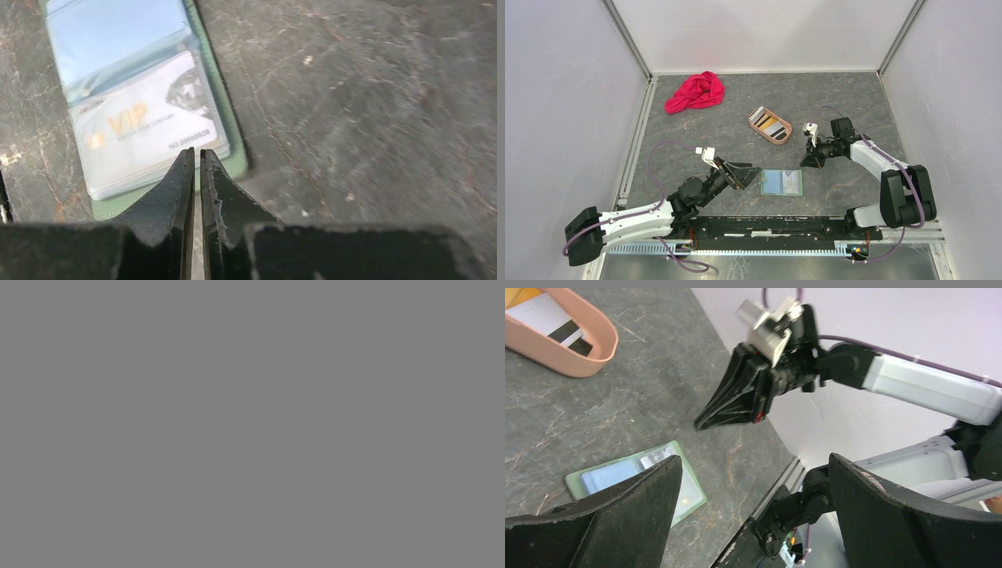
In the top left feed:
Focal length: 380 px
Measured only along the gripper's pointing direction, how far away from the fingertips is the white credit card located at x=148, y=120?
About 5.2 cm
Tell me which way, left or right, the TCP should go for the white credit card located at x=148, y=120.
Left
